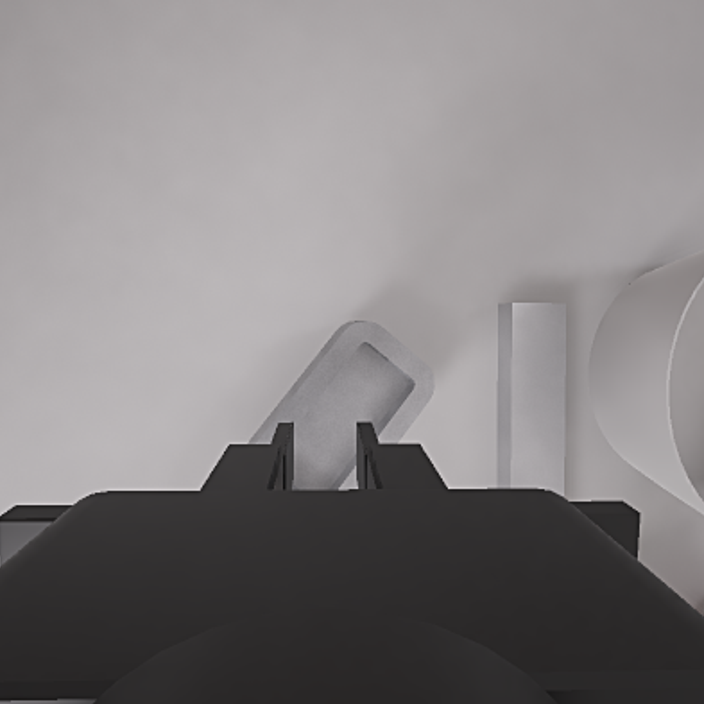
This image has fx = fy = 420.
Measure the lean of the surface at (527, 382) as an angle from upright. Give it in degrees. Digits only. 90
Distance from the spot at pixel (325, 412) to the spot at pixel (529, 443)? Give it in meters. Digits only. 0.098
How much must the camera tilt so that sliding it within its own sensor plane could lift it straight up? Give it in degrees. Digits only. 76
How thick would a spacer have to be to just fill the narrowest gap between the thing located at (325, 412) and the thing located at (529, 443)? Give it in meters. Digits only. 0.040
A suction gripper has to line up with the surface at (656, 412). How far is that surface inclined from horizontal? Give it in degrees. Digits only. 82
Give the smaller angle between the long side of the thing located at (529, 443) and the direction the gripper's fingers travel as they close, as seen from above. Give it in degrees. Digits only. 90
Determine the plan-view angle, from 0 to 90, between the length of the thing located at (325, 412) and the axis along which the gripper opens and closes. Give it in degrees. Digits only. 51
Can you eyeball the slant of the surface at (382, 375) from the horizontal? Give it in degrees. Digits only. 1
